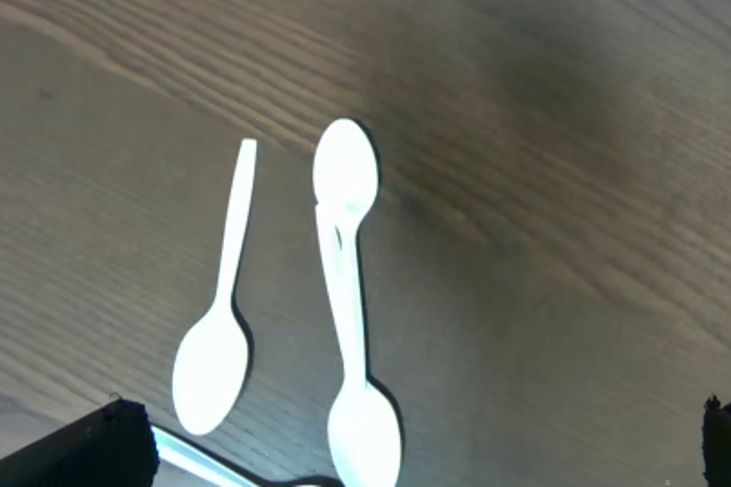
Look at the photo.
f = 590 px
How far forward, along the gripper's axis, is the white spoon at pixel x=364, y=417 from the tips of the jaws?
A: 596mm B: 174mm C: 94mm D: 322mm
B
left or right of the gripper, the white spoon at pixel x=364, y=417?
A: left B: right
A
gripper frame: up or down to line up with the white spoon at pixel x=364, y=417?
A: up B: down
B
